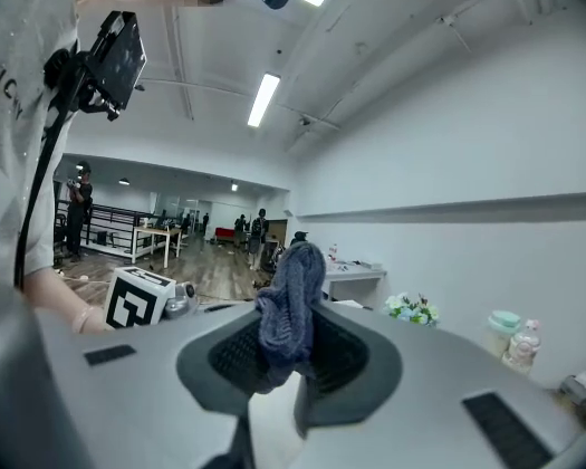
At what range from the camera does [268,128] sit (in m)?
3.372

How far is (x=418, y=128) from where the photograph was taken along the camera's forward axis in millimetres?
1405

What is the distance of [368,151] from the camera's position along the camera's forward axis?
210.1 centimetres

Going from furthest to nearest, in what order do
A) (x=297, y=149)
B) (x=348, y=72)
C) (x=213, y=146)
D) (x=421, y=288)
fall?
(x=297, y=149) → (x=213, y=146) → (x=348, y=72) → (x=421, y=288)

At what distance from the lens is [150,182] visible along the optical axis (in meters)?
4.261

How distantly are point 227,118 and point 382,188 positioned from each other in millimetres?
3443

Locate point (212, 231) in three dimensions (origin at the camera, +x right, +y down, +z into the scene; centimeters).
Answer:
(-266.4, -6.1, 529.2)

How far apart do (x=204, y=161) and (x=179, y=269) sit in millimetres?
2474

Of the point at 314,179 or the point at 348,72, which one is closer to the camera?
the point at 348,72

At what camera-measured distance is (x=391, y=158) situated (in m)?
1.777

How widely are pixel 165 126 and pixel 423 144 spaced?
16.079ft

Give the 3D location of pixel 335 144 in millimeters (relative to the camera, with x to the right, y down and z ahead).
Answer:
(804, -1664, 2847)

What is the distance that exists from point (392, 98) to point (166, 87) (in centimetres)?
381.4

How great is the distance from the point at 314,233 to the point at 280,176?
1757 millimetres

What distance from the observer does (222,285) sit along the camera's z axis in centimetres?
285.3

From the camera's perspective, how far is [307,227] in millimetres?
3730

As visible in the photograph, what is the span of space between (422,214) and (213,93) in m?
3.731

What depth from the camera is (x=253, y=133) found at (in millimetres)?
3580

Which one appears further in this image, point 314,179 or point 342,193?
point 314,179

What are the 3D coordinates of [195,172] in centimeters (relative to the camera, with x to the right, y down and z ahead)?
(-226.2, -140.8, 342.8)

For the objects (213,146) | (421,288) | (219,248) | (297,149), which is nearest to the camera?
(421,288)

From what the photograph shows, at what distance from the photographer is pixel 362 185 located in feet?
7.303

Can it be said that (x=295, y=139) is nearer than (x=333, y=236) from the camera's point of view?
No
